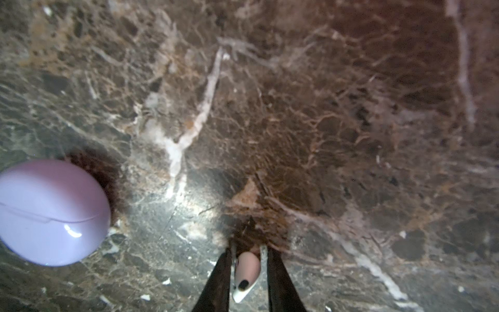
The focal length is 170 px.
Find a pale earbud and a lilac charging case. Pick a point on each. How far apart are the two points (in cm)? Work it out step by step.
Pale earbud: at (248, 261), depth ≈ 8.9 cm
Lilac charging case: at (54, 204), depth ≈ 7.4 cm
Difference across the image ≈ 8.8 cm
Depth difference = 8.9 − 7.4 = 1.5 cm
Straight-line distance = √(difference across the image² + depth difference²) = √(8.8² + 1.5²) = 8.9 cm
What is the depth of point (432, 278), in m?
0.092
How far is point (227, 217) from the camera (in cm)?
9.2
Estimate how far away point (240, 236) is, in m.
0.094
